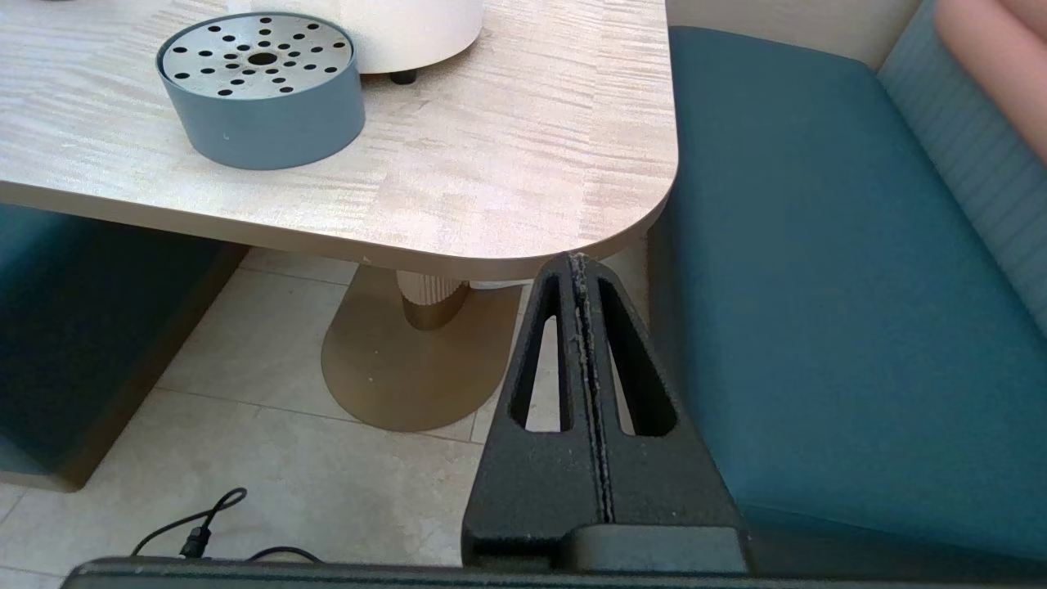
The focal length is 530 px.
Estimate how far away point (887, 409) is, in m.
0.640
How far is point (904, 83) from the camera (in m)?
1.188
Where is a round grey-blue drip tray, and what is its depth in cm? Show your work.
Location: (262, 89)
Opposite edges: (173, 106), (358, 74)
Apparent size = √((358 − 173)² + (106 − 74)²) = 188 px
Real size ≈ 11.2 cm
Distance from the camera = focal length × real size ÷ apparent size = 530 × 11.2 ÷ 188 = 31.6 cm
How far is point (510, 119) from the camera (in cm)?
41.6
